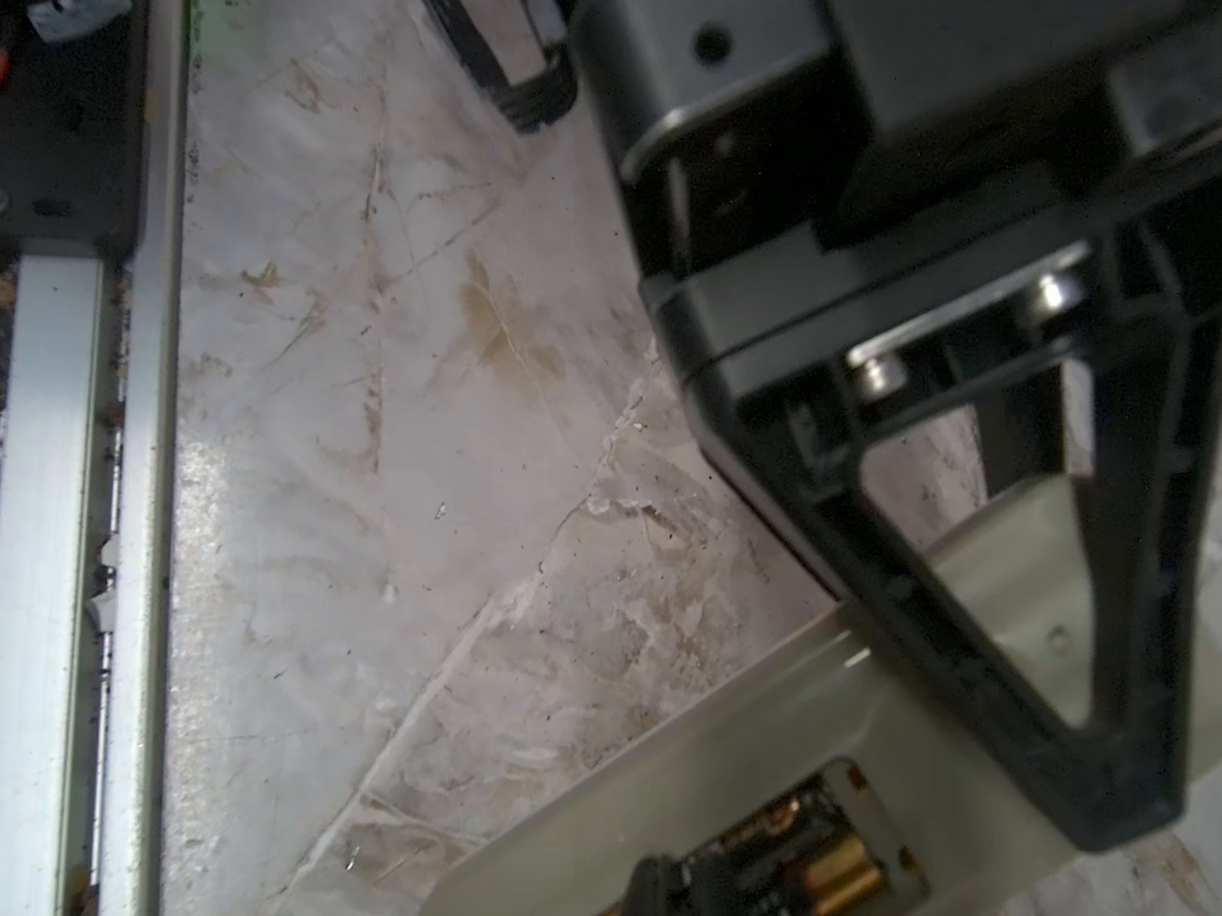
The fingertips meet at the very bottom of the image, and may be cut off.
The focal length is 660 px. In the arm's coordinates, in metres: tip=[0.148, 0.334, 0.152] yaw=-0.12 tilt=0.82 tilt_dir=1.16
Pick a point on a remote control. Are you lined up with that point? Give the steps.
Remote control: at (676, 750)
Spot straight below the gripper: (552, 806)
Gap right in the image ≈ -0.001 m
Gap up in the image ≈ 0.018 m
Image right, in the arm's axes = (cos(yaw), sin(yaw)) = (cos(-0.12), sin(-0.12)) = (0.993, -0.120)
Image up, in the arm's axes = (-sin(yaw), cos(yaw)) = (0.120, 0.993)
Move = gap right × image right + gap up × image up = -0.001 × (0.993, -0.120) + 0.018 × (0.120, 0.993) = (0.001, 0.018) m
New position = tip + move = (0.148, 0.334) + (0.001, 0.018) = (0.149, 0.352) m
Distance to move = √(0.001² + 0.018²) = 0.018 m
Lined up (within 0.02 m)? 0.018 < 0.02, so yes
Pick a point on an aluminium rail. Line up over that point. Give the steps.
Aluminium rail: at (30, 545)
Spot straight below the gripper: (552, 806)
Gap right in the image ≈ -0.157 m
Gap up in the image ≈ 0.071 m
Image right, in the arm's axes = (cos(yaw), sin(yaw)) = (cos(-0.12), sin(-0.12)) = (0.993, -0.120)
Image up, in the arm's axes = (-sin(yaw), cos(yaw)) = (0.120, 0.993)
Move = gap right × image right + gap up × image up = -0.157 × (0.993, -0.120) + 0.071 × (0.120, 0.993) = (-0.147, 0.089) m
New position = tip + move = (0.148, 0.334) + (-0.147, 0.089) = (0.001, 0.423) m
Distance to move = √((-0.147)² + 0.089²) = 0.172 m
Lined up to begin with (within 0.02 m)? 0.172 ≥ 0.02, so no
